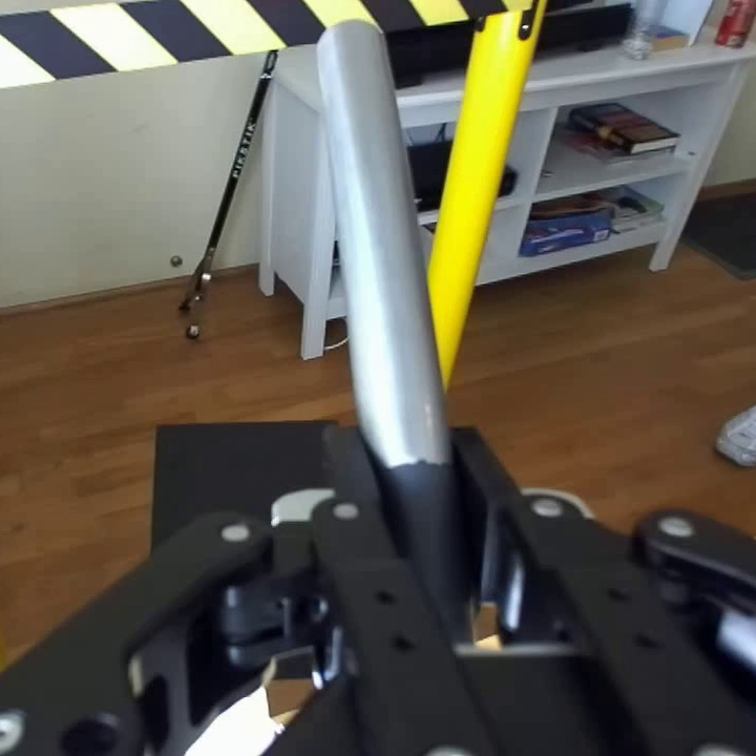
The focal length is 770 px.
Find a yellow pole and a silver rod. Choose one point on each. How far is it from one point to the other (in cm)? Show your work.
Yellow pole: pixel (502, 43), depth ≈ 77.1 cm
Silver rod: pixel (395, 360), depth ≈ 15.6 cm
Offset across the image ≈ 39.5 cm
Depth offset = 77.1 - 15.6 = 61.5 cm
Distance = sqrt(offset across the image^2 + depth offset^2) = sqrt(39.5^2 + 61.5^2) = 73.1 cm
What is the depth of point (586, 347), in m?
1.962
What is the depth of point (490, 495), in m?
0.137
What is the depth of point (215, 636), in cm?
11.8
